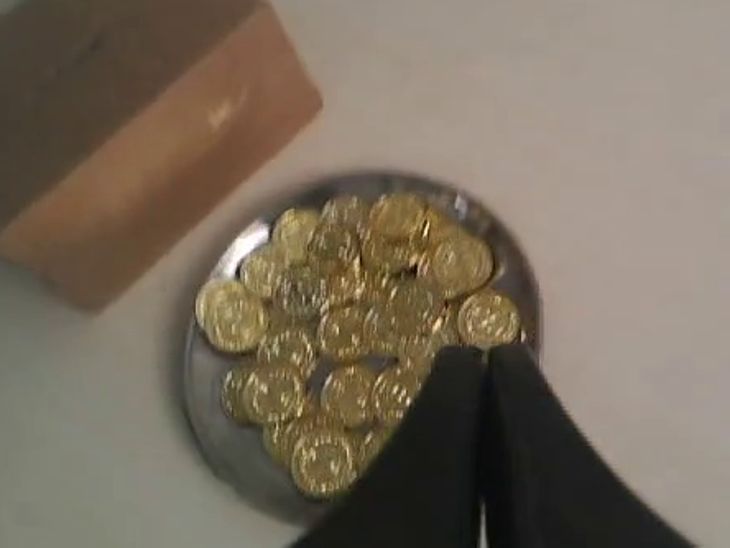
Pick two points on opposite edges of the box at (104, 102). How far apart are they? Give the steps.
Physical size ≈ 16.2 cm
Edge pixels: (18, 7), (205, 213)
Apparent size = √((205 - 18)² + (213 - 7)²) = 278 px
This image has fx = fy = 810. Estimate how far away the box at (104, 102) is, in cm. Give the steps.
Distance from the camera = focal length × physical size / apparent size = 810 × 16.2 / 278 = 47.2 cm
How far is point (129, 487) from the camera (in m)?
0.441
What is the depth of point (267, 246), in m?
0.487
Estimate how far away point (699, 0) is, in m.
0.543
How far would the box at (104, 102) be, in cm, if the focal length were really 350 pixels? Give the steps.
Distance from the camera = focal length × physical size / apparent size = 350 × 16.2 / 278 = 20.4 cm
